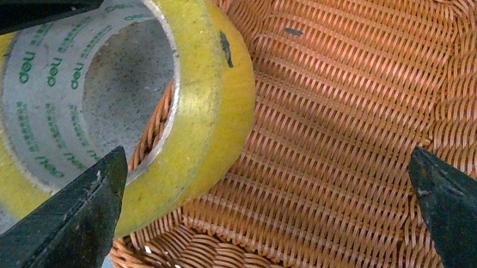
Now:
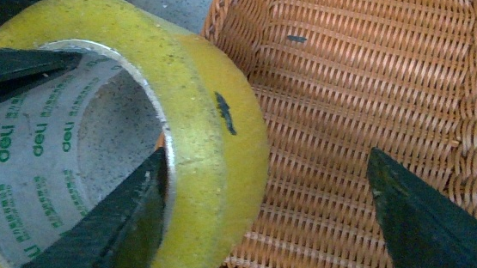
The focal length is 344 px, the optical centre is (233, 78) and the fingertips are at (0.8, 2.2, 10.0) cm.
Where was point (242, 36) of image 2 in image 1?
[244, 22]
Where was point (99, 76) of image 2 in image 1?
[112, 24]
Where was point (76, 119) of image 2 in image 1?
[85, 62]
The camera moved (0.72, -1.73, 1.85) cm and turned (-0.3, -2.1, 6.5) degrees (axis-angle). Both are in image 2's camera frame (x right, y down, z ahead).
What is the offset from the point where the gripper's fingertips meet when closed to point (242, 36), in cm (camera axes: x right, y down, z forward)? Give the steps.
Match in image 1: (244, 22)
Lens distortion: small
Without the rotation = (244, 22) rotated by (0.3, 2.1, -6.5) degrees = (250, 18)
Disparity in y = 18 - 36 = -18 px
Pixels from centre = 18 - 78 = -60 px
Depth = (focal length * move down - pixels from centre * move ahead) / disparity = (344 * (-1.73) - (-60) * 1.85) / (-18) = (-595.12 - (-111)) / (-18) = -484.12 / (-18) = 26.9 cm
Right of the camera = (x - centre x) * depth / focal length = (242 - 233) * 26.9 / 344 = 0.7 cm
Down from the camera = (y - centre y) * depth / focal length = (36 - 78) * 26.9 / 344 = -3.3 cm
From the fingertips = (right, down, depth) - fingertips = (0.7, -3.3, 26.9) - (0.8, 2.2, 10.0) = (-0.1, -5.5, 16.9) cm
Between the fingers? no
